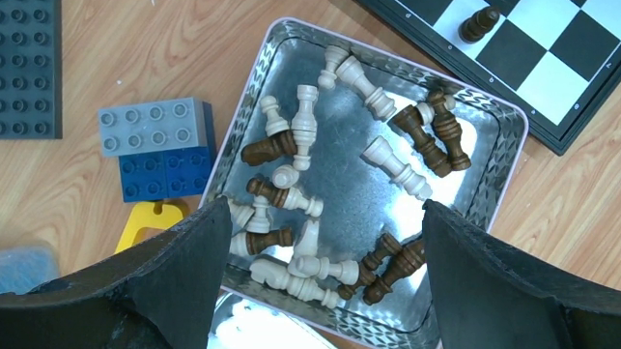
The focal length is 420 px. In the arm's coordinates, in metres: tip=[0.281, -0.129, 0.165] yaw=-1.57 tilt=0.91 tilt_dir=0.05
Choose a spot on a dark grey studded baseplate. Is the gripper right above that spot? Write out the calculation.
Dark grey studded baseplate: pixel (27, 49)
Going straight down, the gripper lands at: (339, 188)
Error right in the image ~ -0.226 m
Error up in the image ~ 0.097 m
Image right, in the arm's axes = (cos(yaw), sin(yaw)) = (cos(-1.57), sin(-1.57)) = (0.001, -1.000)
Image up, in the arm's axes = (-sin(yaw), cos(yaw)) = (1.000, 0.001)
Move = error right * image right + error up * image up = -0.226 * (0.001, -1.000) + 0.097 * (1.000, 0.001) = (0.097, 0.226) m
Goal = tip + move = (0.281, -0.129) + (0.097, 0.226) = (0.378, 0.097) m
Length of the move = sqrt(0.097**2 + 0.226**2) = 0.246 m
Lined up (within 0.02 m)? 0.246 >= 0.02, so no
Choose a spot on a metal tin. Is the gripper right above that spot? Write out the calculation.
Metal tin: pixel (502, 127)
Going straight down, the gripper lands at: (339, 188)
Error right in the image ~ 0.114 m
Error up in the image ~ 0.045 m
Image right, in the arm's axes = (cos(yaw), sin(yaw)) = (cos(-1.57), sin(-1.57)) = (0.001, -1.000)
Image up, in the arm's axes = (-sin(yaw), cos(yaw)) = (1.000, 0.001)
Move = error right * image right + error up * image up = 0.114 * (0.001, -1.000) + 0.045 * (1.000, 0.001) = (0.045, -0.114) m
Goal = tip + move = (0.281, -0.129) + (0.045, -0.114) = (0.326, -0.243) m
Length of the move = sqrt(0.045**2 + (-0.114)**2) = 0.123 m
Lined up (within 0.02 m)? 0.123 >= 0.02, so no
